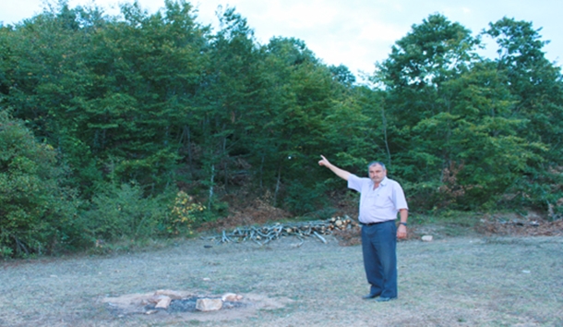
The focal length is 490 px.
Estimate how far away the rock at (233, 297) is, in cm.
606.2
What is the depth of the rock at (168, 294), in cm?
637.9
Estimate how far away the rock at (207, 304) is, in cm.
556.6
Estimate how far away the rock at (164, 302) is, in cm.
570.3
